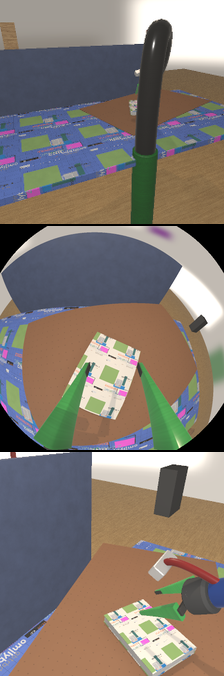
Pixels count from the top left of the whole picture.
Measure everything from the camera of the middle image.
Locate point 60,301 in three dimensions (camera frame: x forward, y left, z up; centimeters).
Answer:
(50.3, 40.8, 28.7)

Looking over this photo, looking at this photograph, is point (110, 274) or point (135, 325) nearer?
point (135, 325)

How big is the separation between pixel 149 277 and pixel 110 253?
0.286 m

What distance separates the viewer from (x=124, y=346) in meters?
0.199

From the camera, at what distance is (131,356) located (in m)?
0.189

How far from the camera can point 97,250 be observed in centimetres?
23.2

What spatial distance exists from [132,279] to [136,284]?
0.162ft

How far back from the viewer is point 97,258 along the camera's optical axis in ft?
0.915

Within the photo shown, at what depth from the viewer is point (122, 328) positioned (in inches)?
9.89

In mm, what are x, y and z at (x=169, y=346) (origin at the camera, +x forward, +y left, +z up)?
(255, -220, -32)

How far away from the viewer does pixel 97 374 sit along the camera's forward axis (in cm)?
15.6

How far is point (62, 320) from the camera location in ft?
0.749

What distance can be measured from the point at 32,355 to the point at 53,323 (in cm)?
13.0

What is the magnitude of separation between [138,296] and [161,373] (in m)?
0.540

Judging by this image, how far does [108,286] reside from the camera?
0.459 metres

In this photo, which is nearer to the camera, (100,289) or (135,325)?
(135,325)

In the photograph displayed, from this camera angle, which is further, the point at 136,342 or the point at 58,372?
the point at 136,342

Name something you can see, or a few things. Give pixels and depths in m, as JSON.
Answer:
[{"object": "book", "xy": [106, 375], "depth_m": 0.158}]
